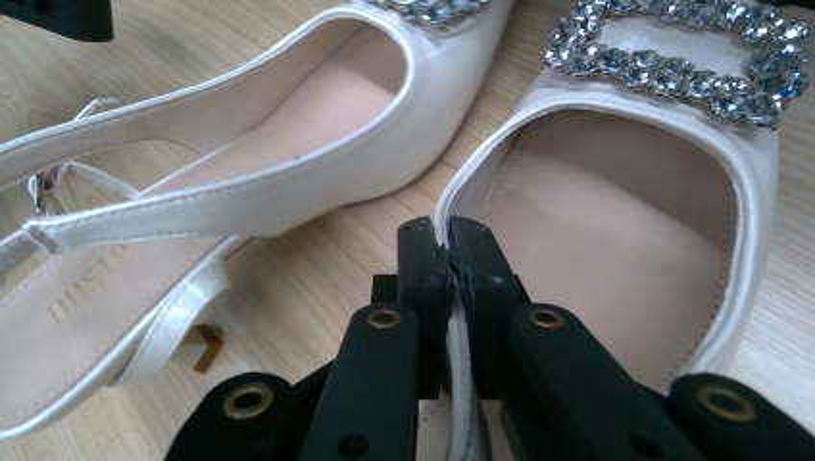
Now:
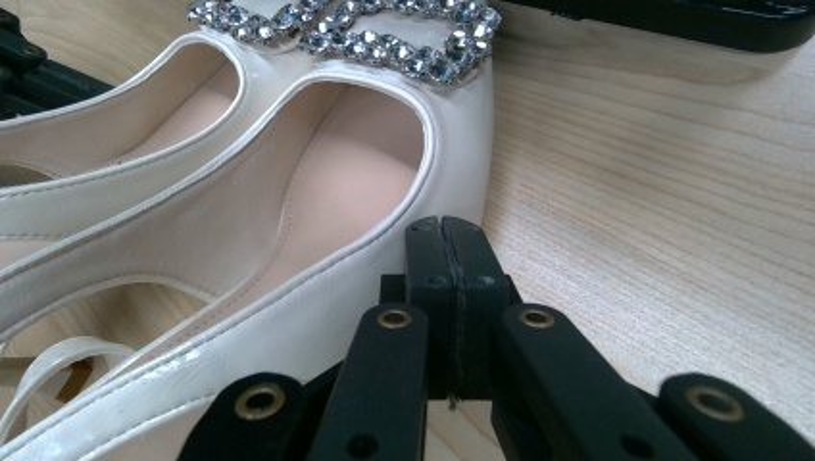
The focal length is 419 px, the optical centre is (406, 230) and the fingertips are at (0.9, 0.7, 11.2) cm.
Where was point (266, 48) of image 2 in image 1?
[435, 31]
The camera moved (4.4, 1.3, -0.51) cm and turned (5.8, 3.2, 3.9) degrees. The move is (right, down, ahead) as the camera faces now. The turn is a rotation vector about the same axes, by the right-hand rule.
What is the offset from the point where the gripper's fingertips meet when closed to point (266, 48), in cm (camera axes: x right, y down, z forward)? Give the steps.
Same point in image 1: (435, 31)
Lens distortion: small
Without the rotation = (435, 31) rotated by (-5.8, -3.2, -3.9) degrees = (399, 80)
Parallax in x = 399 - 266 = 133 px
Pixels from centre = 399 - 406 = -7 px
Depth = (focal length * move right - pixels from centre * move ahead) / parallax = (419 * 4.4 - (-7) * (-0.51)) / 133 = (1843.6 - 3.57) / 133 = 1840.03 / 133 = 13.8 cm
Right of the camera = (x - centre x) * depth / focal length = (266 - 406) * 13.8 / 419 = -4.6 cm
Down from the camera = (y - centre y) * depth / focal length = (48 - 230) * 13.8 / 419 = -6.0 cm
From the fingertips = (right, down, depth) - fingertips = (-4.6, -6.0, 13.8) - (0.9, 0.7, 11.2) = (-5.5, -6.7, 2.6) cm
Between the fingers? no
